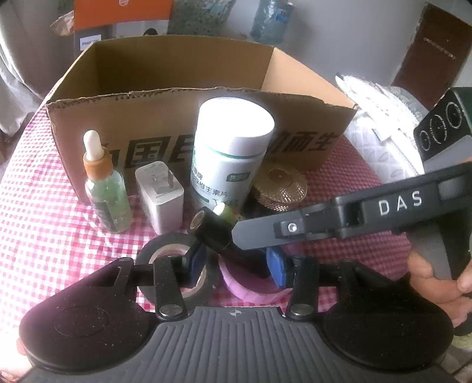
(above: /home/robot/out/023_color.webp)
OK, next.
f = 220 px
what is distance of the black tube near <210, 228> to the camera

approximately 5.3 in

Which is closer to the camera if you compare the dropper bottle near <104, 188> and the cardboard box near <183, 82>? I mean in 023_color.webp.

the dropper bottle

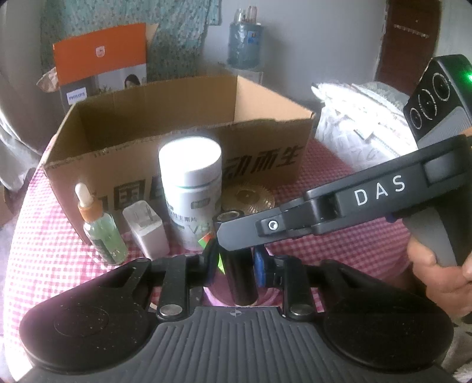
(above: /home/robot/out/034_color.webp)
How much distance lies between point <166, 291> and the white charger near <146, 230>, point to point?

approximately 4.8 in

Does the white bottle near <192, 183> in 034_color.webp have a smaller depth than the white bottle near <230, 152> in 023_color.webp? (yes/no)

no

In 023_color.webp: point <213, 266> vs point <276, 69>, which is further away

point <276, 69>

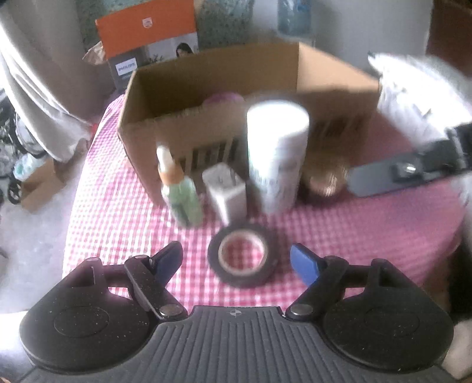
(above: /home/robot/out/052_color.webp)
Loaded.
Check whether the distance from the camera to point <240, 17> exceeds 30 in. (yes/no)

yes

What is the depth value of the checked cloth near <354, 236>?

approximately 8.0 in

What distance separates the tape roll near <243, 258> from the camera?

approximately 7.8 in

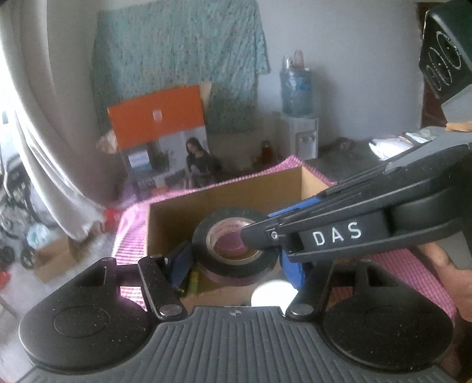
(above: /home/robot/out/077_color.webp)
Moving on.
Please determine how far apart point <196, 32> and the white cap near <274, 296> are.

approximately 62.4 in

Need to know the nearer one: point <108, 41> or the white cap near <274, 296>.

the white cap near <274, 296>

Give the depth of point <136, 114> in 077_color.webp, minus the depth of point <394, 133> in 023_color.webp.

13.5 in

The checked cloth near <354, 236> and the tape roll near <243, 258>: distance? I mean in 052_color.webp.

approximately 4.6 in

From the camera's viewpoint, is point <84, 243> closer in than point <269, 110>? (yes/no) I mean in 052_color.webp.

no

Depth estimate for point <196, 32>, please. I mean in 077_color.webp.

approximately 46.7 in

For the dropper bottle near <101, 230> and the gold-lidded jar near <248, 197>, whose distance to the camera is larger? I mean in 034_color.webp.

the gold-lidded jar

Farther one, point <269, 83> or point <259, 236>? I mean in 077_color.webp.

point <269, 83>

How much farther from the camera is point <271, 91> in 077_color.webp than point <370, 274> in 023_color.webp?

56.8 in

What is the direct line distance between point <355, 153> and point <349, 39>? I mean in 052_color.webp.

approximately 73.4 in

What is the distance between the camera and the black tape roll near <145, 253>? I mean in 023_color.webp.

approximately 6.1 in

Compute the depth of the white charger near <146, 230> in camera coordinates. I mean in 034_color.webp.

approximately 7.1 in

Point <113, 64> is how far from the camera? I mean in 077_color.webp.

approximately 44.8 in

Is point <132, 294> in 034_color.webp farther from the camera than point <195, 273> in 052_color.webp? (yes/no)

no

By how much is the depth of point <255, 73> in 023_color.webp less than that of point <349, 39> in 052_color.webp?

40.6 in

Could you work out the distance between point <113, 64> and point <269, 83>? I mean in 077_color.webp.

approximately 44.4 in

